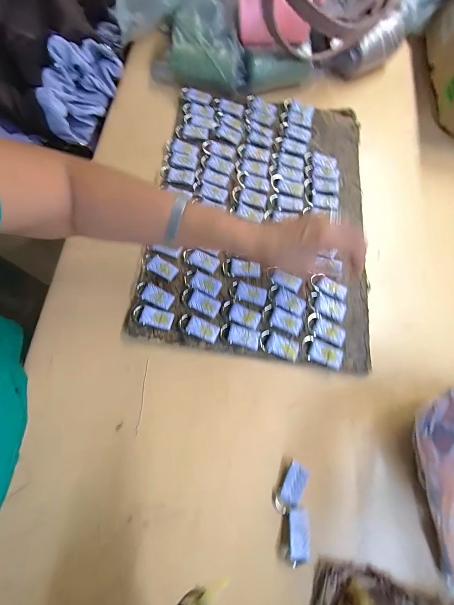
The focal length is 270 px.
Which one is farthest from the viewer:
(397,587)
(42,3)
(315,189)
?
(42,3)

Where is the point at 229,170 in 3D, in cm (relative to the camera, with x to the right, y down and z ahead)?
(0.3, -19.6, 40.5)

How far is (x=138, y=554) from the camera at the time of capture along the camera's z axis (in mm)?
267

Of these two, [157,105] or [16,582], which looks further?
[157,105]

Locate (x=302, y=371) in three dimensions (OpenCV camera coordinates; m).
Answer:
(0.088, 0.080, 0.317)

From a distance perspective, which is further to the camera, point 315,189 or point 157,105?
point 157,105

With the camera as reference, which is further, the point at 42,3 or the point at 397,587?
the point at 42,3

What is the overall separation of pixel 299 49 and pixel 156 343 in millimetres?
495

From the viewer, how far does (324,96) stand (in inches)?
19.17

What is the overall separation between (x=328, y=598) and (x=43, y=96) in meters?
0.703

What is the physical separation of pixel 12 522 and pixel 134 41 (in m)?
0.719

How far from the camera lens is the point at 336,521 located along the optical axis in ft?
0.917

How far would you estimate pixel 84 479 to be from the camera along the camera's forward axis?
0.284 meters

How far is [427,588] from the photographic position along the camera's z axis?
257 mm

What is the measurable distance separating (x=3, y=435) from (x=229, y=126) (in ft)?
1.591

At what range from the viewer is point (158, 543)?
10.67 inches

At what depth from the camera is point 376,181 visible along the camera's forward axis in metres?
0.416

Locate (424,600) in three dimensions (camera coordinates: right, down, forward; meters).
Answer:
(0.181, 0.274, 0.252)

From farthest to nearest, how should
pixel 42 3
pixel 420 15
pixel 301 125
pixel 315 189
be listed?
pixel 42 3
pixel 420 15
pixel 301 125
pixel 315 189

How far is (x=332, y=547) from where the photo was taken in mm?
271

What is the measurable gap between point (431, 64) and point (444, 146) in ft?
0.588

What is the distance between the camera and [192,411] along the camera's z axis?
30.3 centimetres

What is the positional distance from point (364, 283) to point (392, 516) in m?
0.257
